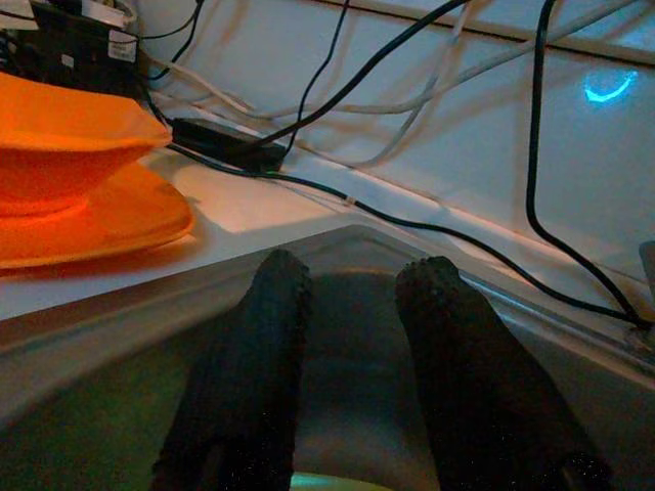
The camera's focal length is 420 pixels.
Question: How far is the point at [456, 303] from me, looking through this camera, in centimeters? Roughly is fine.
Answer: 8

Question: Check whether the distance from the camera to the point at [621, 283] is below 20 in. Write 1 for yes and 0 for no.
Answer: 1

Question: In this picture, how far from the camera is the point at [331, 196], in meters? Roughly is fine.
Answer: 0.47

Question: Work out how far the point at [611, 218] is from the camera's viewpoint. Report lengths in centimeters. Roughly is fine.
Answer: 35

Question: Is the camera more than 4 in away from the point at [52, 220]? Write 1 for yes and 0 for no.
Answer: 1

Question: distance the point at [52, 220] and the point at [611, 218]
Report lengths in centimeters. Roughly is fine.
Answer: 41

